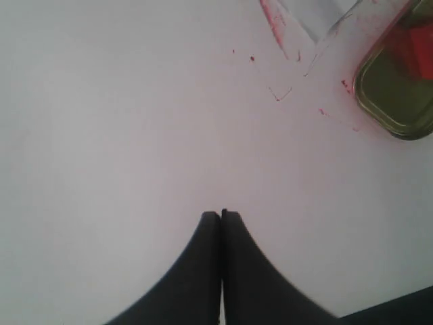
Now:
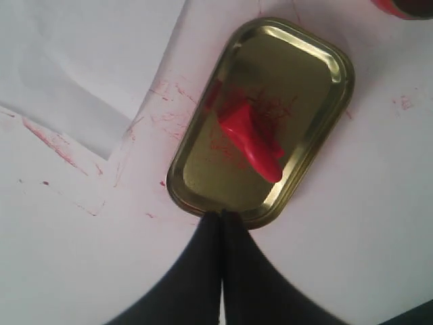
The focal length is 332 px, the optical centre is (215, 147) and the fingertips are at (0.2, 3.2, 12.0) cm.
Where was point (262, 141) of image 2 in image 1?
out of view
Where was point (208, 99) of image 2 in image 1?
[406, 12]
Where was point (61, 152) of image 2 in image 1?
[276, 31]
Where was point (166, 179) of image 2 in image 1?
[351, 79]
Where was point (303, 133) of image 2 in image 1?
out of view
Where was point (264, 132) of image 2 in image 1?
out of view
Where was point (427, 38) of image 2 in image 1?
out of view
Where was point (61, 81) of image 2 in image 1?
out of view
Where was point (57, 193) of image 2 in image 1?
[256, 71]
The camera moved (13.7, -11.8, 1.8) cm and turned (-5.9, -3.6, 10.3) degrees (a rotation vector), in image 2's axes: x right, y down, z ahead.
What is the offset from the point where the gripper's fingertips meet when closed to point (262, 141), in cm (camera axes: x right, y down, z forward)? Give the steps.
Same point in image 1: out of view, so can't triangulate
Depth ≈ 17.5 cm
Right of the camera = (x - centre x) · depth / focal length = (262 - 215) · 17.5 / 332 = 2.5 cm
Down from the camera = (y - centre y) · depth / focal length = (141 - 147) · 17.5 / 332 = -0.3 cm
Offset = (right, down, depth) - fingertips = (2.5, -0.3, 17.5) - (0.2, 3.2, 12.0) = (2.3, -3.5, 5.5) cm
If I closed now, would that point be between the fingertips? no
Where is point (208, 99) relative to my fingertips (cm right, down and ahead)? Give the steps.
Same point in image 1: (406, 12)
Lens distortion: small
With the camera's turn undone = (406, 12) rotated by (5.9, 3.6, -10.3) degrees = (413, -74)
Shift in x = 413 - 208 = 205 px
Pixels from centre = 413 - 215 = 198 px
Depth = (focal length · move right - pixels from centre · move ahead) / shift = (332 · 13.7 - 198 · 1.8) / 205 = (4548.4 - 356.4) / 205 = 4192 / 205 = 20.4 cm
Right of the camera = (x - centre x) · depth / focal length = (208 - 215) · 20.4 / 332 = -0.4 cm
Down from the camera = (y - centre y) · depth / focal length = (99 - 147) · 20.4 / 332 = -2.9 cm
Offset = (right, down, depth) - fingertips = (-0.4, -2.9, 20.4) - (0.2, 3.2, 12.0) = (-0.6, -6.1, 8.4) cm
If I closed now, would that point be between the fingertips? no
